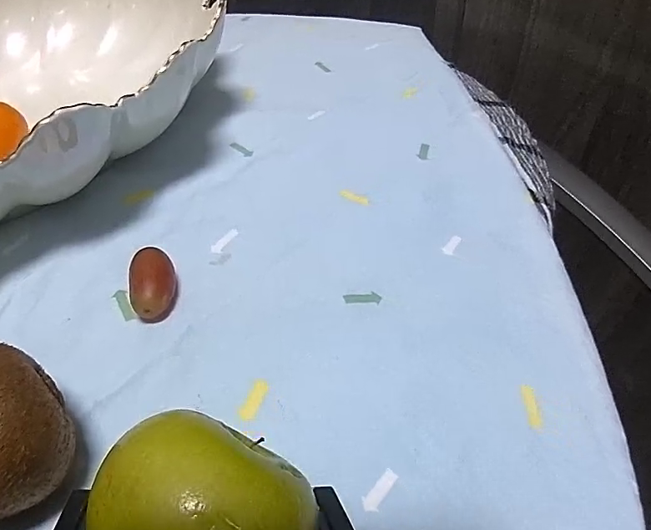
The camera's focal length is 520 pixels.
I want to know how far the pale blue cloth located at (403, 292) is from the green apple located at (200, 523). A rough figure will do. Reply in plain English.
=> It's about 0.13 m.
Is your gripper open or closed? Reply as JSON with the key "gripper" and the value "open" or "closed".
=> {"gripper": "open"}
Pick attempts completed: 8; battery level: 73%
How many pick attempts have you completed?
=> I have completed 8 pick attempts.
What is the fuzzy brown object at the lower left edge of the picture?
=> A kiwi fruit
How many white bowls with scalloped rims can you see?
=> One
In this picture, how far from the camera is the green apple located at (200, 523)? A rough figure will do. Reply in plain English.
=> Around 0.08 m.
